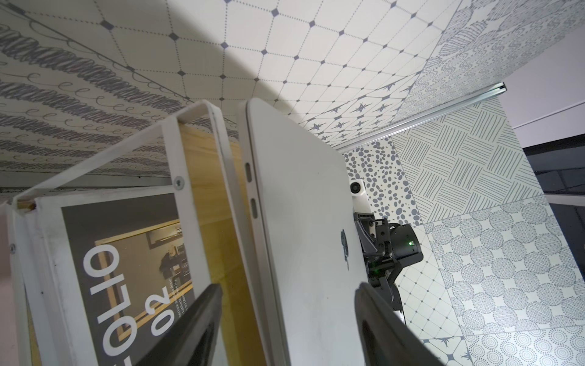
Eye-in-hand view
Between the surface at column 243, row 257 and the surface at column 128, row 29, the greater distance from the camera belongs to the surface at column 128, row 29.
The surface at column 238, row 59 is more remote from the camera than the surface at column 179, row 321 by 0.145 m.
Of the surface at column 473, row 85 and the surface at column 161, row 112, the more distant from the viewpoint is the surface at column 473, row 85.
